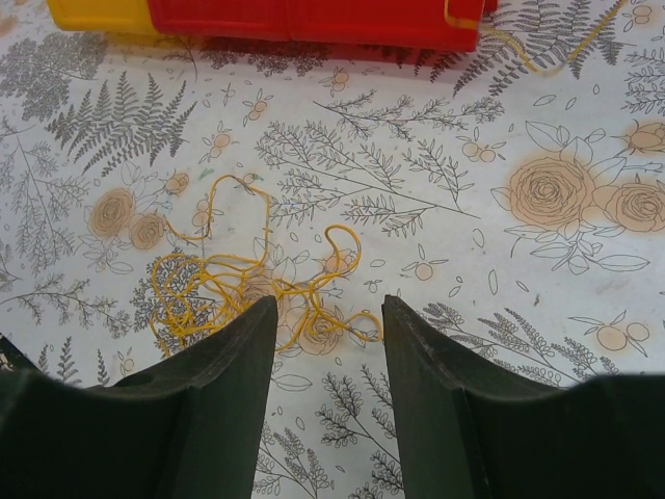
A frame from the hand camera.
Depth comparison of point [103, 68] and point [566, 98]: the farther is point [103, 68].
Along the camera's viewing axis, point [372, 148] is twenty-five centimetres out.
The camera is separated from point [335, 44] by twenty-nine centimetres.
